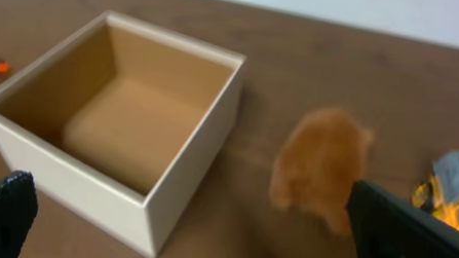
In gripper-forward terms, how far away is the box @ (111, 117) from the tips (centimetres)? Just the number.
28.6
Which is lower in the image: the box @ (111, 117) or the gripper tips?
the gripper tips
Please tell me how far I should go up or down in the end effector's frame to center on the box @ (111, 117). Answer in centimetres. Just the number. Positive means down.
14.4
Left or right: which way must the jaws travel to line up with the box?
left
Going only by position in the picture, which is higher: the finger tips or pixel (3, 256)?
the finger tips
